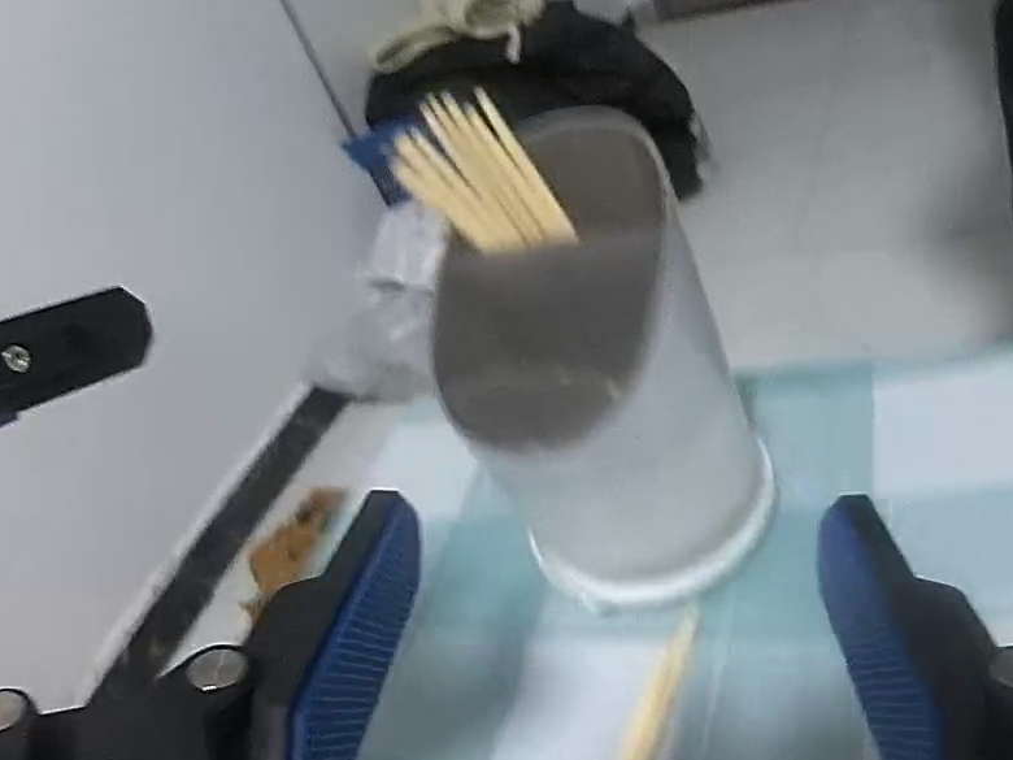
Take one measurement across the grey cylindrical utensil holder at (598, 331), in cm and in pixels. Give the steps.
Physical span: about 10.7 cm
Edge pixels: (450, 417), (715, 321)
Span in pixels = sqrt((715 - 450)^2 + (417 - 321)^2) = 282 px
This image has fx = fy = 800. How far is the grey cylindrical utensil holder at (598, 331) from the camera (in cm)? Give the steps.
Depth = focal length * physical span / span in pixels = 800 * 10.7 / 282 = 30.4 cm
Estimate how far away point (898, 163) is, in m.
1.383
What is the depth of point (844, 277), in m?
1.167
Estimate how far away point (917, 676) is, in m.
0.076
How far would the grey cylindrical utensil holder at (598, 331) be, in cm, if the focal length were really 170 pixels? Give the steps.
Depth = focal length * physical span / span in pixels = 170 * 10.7 / 282 = 6.5 cm
